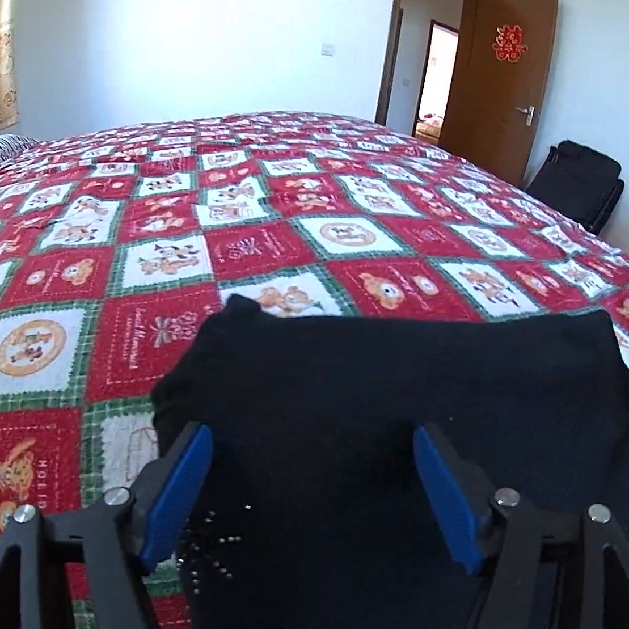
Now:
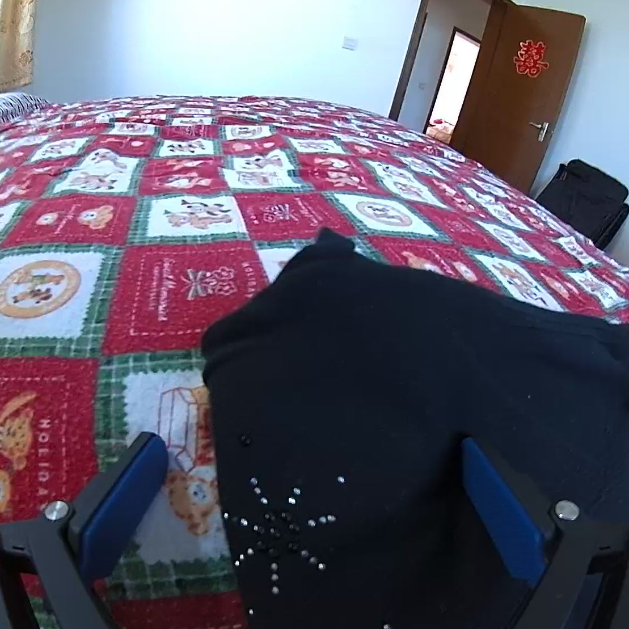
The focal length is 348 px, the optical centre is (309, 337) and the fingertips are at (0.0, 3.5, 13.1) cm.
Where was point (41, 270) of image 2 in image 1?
[33, 330]
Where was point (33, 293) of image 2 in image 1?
[27, 352]
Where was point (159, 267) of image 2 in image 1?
[132, 318]
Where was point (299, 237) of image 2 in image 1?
[259, 272]
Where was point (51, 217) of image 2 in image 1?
[39, 275]
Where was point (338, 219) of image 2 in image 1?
[300, 247]
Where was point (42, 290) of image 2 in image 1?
[34, 349]
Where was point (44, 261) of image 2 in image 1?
[35, 321]
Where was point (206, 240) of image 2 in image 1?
[174, 286]
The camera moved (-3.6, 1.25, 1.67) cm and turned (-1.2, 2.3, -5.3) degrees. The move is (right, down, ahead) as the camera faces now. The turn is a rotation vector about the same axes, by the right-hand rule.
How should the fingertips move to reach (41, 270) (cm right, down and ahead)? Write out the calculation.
In image 1: (33, 330)
Lens distortion: too large to triangulate
Depth ≈ 15.2 cm
Right of the camera ≈ -15.3 cm
Down from the camera ≈ -3.8 cm
From the fingertips = (right, down, depth) − fingertips = (-15.3, -3.8, 15.2) − (0.0, 3.5, 13.1) = (-15.3, -7.3, 2.1) cm
Is that point where the fingertips would close? no
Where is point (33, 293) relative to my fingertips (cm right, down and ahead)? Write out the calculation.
In image 1: (27, 352)
Lens distortion: too large to triangulate
Depth ≈ 13.8 cm
Right of the camera ≈ -14.4 cm
Down from the camera ≈ -2.3 cm
From the fingertips = (right, down, depth) − fingertips = (-14.4, -2.3, 13.8) − (0.0, 3.5, 13.1) = (-14.4, -5.8, 0.7) cm
Is that point where the fingertips would close? no
